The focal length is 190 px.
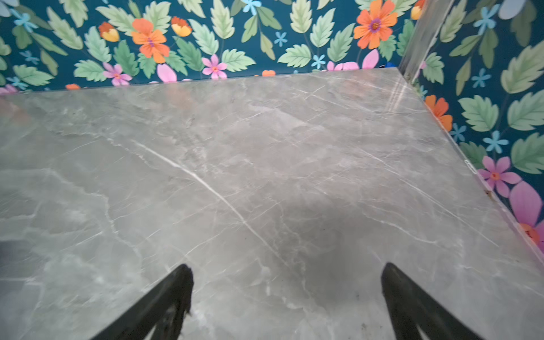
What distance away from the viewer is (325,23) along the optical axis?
0.407m

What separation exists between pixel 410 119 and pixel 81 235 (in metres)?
0.524

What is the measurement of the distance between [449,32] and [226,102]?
46.1cm

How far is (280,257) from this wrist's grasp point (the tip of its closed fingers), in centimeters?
13.6

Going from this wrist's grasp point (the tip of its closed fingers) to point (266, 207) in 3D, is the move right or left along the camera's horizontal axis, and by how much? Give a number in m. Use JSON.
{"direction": "left", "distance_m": 0.022}

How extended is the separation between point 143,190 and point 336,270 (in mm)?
285

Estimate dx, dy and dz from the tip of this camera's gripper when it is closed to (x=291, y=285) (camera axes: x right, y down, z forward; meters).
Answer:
(0.009, 0.071, 0.109)

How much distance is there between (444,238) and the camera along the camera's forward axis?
22.3cm

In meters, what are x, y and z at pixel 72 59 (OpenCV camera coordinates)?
(-0.495, -0.227, 0.444)

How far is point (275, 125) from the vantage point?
1.143 ft

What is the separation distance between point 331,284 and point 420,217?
13.6cm

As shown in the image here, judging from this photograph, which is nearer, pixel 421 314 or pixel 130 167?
pixel 421 314

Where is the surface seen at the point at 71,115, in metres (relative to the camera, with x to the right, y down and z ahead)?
(-0.444, -0.094, 0.397)

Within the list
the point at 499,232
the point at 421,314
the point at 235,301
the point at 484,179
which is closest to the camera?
the point at 421,314

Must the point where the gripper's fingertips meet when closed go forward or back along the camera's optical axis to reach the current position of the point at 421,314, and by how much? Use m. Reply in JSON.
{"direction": "back", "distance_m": 0.028}

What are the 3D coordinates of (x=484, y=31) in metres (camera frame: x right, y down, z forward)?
(0.324, -0.202, 0.307)

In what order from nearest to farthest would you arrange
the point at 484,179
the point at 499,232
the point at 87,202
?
the point at 499,232, the point at 87,202, the point at 484,179

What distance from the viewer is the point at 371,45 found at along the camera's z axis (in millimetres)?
442

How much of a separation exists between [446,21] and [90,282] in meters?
0.687

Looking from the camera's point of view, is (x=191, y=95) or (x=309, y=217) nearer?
(x=309, y=217)

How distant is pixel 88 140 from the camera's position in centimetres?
35.0

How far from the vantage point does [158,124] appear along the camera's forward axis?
1.205ft

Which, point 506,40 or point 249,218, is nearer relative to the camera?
point 249,218

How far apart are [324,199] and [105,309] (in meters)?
0.268

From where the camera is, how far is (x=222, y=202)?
0.868ft

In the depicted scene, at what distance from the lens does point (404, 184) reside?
26.6 cm

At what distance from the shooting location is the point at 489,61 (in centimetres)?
30.5
